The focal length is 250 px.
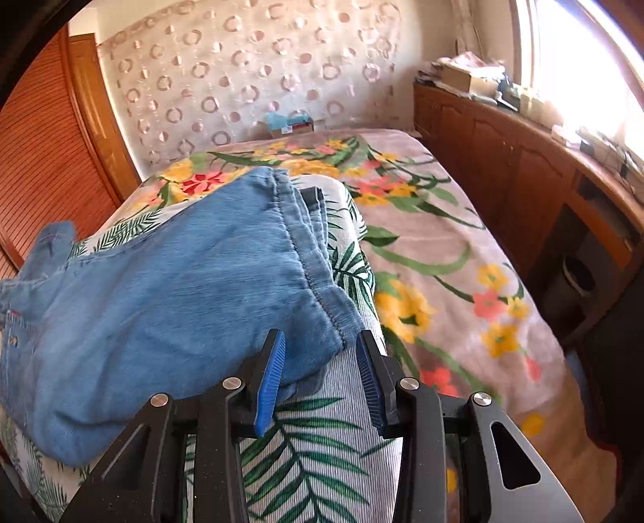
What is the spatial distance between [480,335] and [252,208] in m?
0.417

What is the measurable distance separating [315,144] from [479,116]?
2.857 feet

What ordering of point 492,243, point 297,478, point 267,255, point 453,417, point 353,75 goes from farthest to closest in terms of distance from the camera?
point 353,75 → point 492,243 → point 267,255 → point 297,478 → point 453,417

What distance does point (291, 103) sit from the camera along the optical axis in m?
1.497

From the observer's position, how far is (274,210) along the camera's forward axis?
0.202 meters

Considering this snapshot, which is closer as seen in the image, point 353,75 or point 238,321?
point 238,321

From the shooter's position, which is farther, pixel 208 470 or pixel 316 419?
pixel 316 419

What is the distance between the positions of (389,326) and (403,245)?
0.692 feet

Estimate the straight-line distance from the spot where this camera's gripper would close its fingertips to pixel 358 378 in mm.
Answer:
29

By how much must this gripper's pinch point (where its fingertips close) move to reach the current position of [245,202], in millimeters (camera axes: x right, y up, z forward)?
(-66, 100, 76)

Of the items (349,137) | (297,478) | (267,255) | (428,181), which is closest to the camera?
(297,478)

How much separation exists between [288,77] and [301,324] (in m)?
1.893

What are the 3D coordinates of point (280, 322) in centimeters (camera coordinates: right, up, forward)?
(-2.1, -2.6, 13.3)

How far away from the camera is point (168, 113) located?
1.371 m

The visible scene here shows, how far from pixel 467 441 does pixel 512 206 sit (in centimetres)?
121.9

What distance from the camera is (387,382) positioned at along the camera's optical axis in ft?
0.256

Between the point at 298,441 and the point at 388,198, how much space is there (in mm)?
678

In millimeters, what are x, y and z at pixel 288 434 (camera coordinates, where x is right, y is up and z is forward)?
(-17, -86, 114)

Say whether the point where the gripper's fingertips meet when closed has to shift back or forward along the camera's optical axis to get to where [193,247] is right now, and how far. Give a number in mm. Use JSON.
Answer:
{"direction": "forward", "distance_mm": 38}

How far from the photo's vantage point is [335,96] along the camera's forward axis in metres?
1.462

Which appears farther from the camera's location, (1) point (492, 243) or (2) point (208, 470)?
(1) point (492, 243)

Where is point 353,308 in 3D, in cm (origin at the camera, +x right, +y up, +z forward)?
(1.9, -1.9, 14.0)

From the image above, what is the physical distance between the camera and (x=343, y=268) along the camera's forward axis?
0.179 m

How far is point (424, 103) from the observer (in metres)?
1.348

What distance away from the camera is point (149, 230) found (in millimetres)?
271

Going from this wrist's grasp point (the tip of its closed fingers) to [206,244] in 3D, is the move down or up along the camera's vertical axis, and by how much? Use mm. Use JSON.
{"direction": "up", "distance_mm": 59}

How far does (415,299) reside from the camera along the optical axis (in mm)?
449
